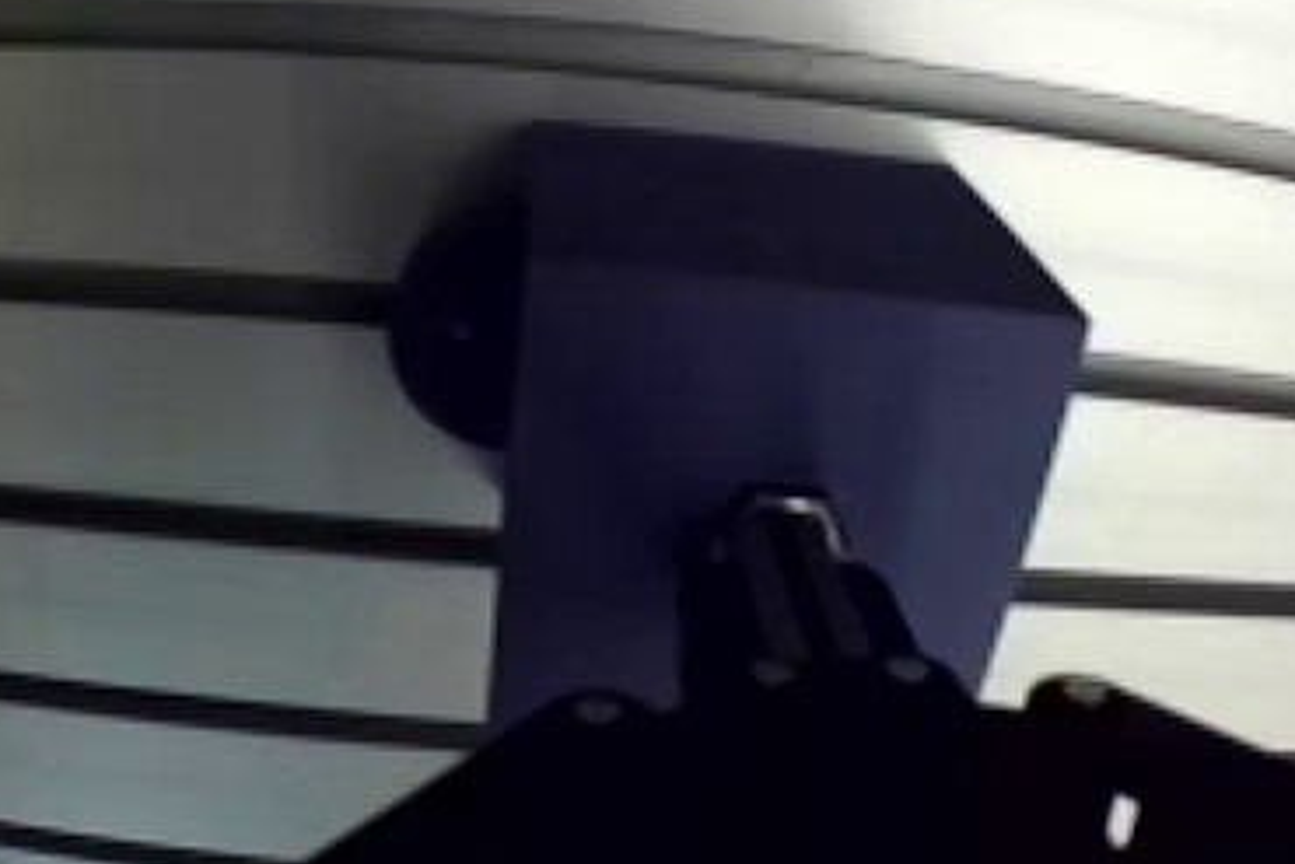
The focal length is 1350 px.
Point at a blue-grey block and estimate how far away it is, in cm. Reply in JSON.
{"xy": [796, 320], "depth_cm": 16.5}
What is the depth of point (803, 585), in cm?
15.8
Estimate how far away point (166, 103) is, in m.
0.224
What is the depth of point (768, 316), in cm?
16.6
